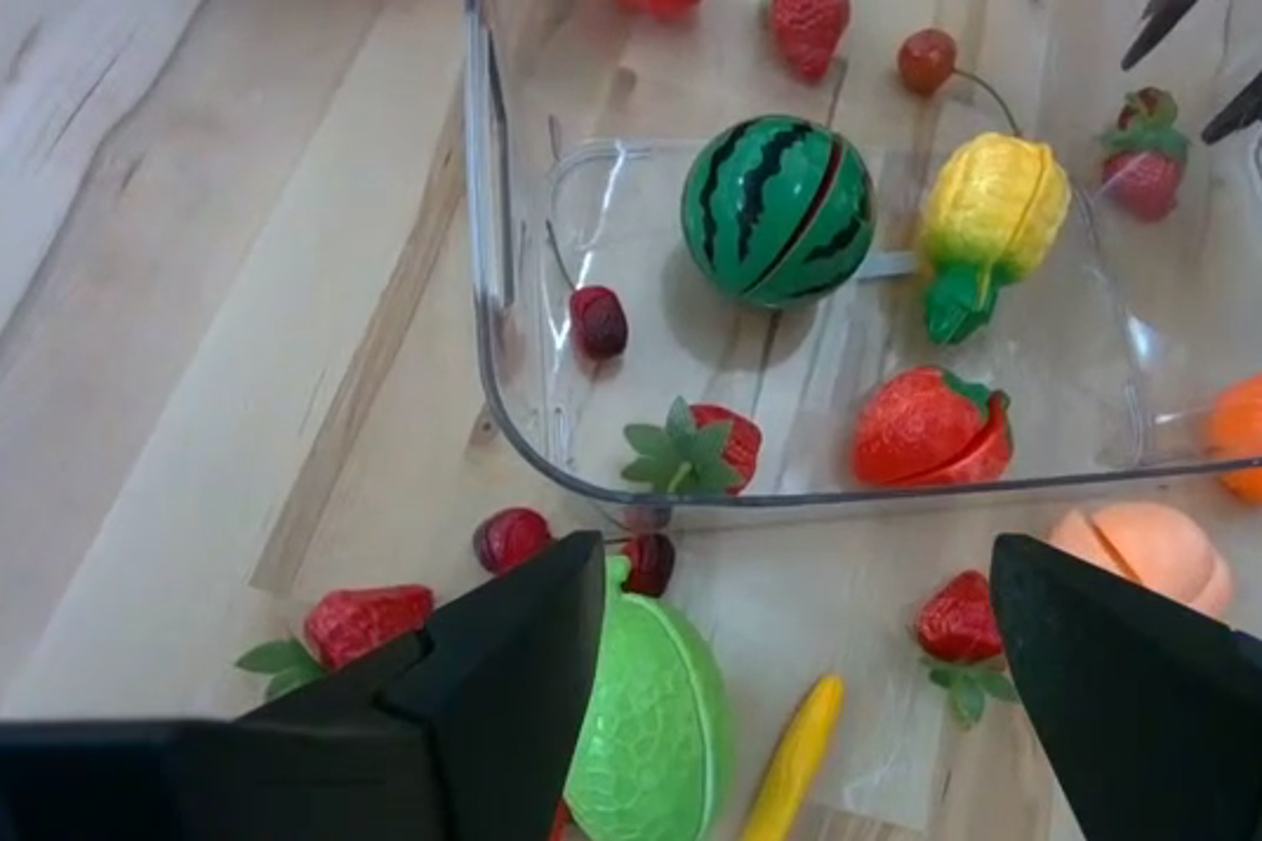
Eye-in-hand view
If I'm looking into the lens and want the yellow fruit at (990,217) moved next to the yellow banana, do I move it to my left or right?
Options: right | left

right

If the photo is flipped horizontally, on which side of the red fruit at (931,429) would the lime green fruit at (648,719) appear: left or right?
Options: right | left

right

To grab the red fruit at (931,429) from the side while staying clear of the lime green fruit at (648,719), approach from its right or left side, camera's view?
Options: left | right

right

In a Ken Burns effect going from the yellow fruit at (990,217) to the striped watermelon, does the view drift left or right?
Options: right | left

left

